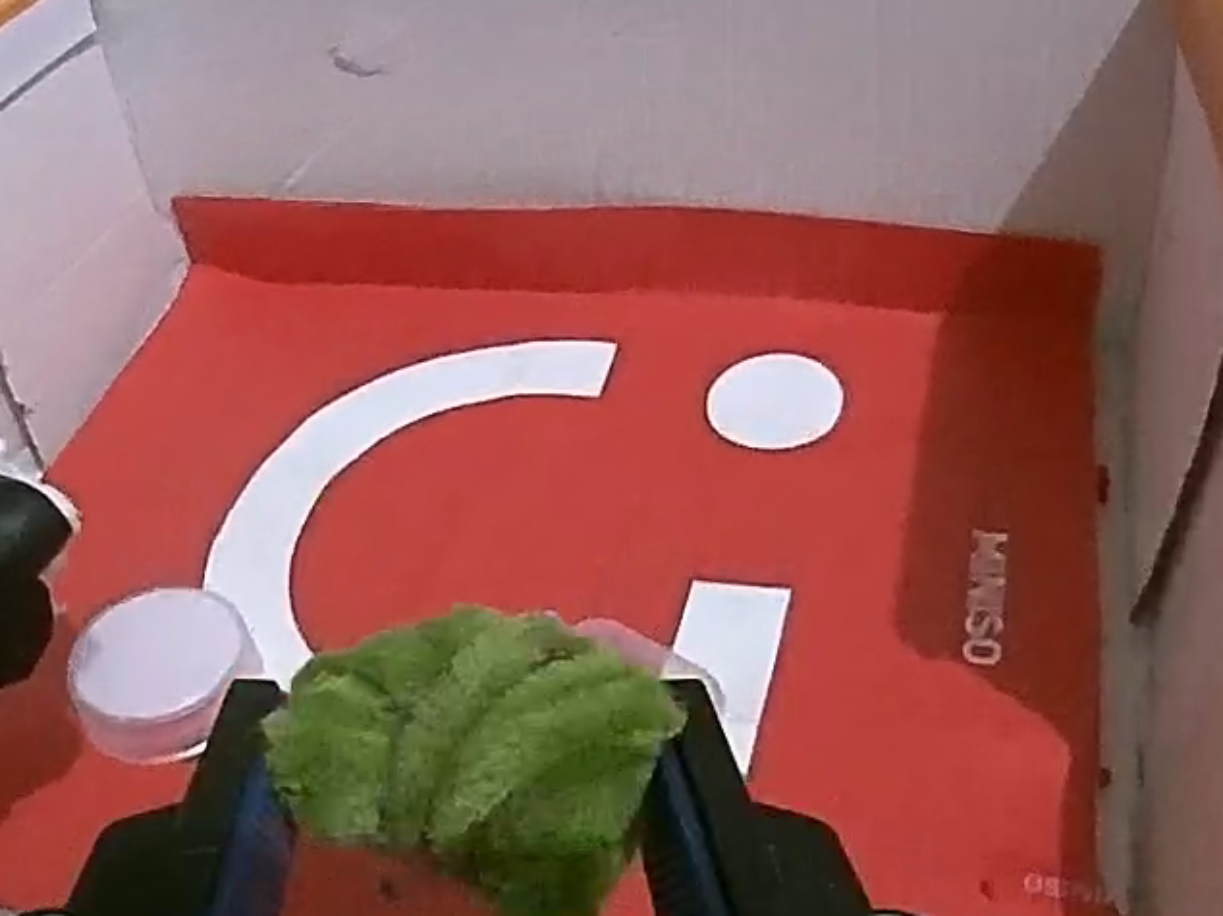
Question: So how far away from us is the green knitted toy at column 492, row 745 in this picture (inches)?
Answer: 4.0in

Question: I'd like to know the width of the green knitted toy at column 492, row 745. Measure in inches.
Answer: 1.0in

